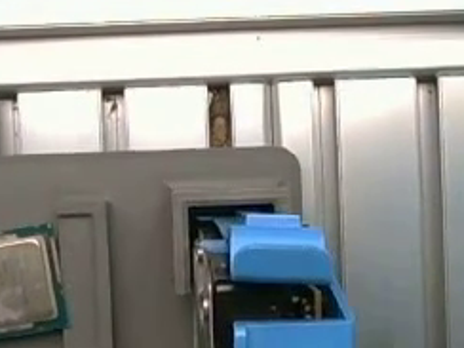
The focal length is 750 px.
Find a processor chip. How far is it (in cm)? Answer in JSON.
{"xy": [8, 278], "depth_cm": 26.3}
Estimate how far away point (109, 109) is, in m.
0.28
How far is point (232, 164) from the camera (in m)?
0.28
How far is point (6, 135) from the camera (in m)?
0.28
